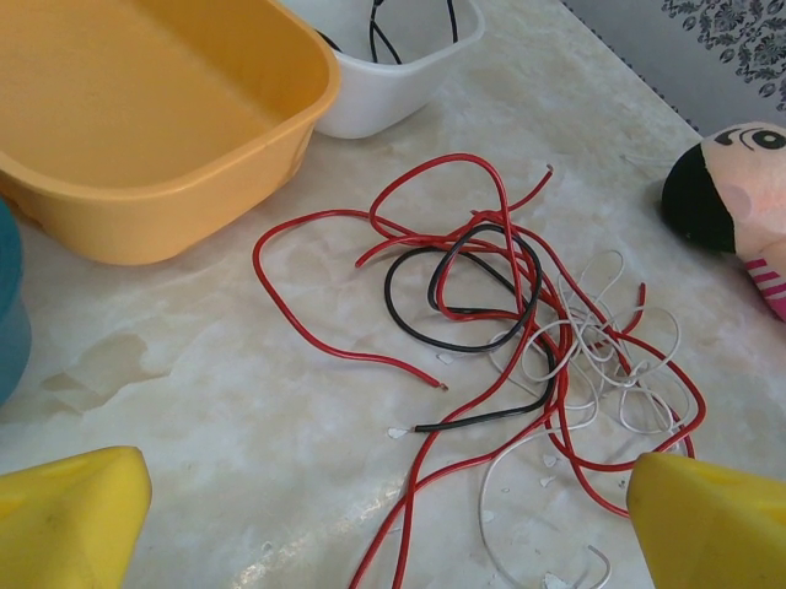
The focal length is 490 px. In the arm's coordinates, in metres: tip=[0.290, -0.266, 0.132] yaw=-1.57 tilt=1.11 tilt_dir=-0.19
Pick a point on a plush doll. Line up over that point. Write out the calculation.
Plush doll: pixel (725, 190)
Where the gripper would land: (280, 553)
Gap right in the picture ≈ 0.262 m
Gap up in the picture ≈ 0.227 m
Picture right, in the arm's axes = (cos(yaw), sin(yaw)) = (cos(-1.57), sin(-1.57)) = (0.001, -1.000)
Picture up, in the arm's axes = (-sin(yaw), cos(yaw)) = (1.000, 0.001)
Move = gap right × picture right + gap up × picture up = 0.262 × (0.001, -1.000) + 0.227 × (1.000, 0.001) = (0.227, -0.262) m
Goal = tip + move = (0.290, -0.266) + (0.227, -0.262) = (0.517, -0.528) m
Length of the move = √(0.227² + (-0.262)²) = 0.347 m
Lined up to begin with (within 0.02 m)? 0.347 ≥ 0.02, so no
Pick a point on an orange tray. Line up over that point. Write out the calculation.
Orange tray: pixel (156, 115)
Where the gripper would land: (280, 553)
Gap right in the picture ≈ -0.101 m
Gap up in the picture ≈ 0.214 m
Picture right, in the arm's axes = (cos(yaw), sin(yaw)) = (cos(-1.57), sin(-1.57)) = (0.001, -1.000)
Picture up, in the arm's axes = (-sin(yaw), cos(yaw)) = (1.000, 0.001)
Move = gap right × picture right + gap up × picture up = -0.101 × (0.001, -1.000) + 0.214 × (1.000, 0.001) = (0.214, 0.101) m
Goal = tip + move = (0.290, -0.266) + (0.214, 0.101) = (0.504, -0.165) m
Length of the move = √(0.214² + 0.101²) = 0.237 m
Lined up to begin with (within 0.02 m)? 0.237 ≥ 0.02, so no
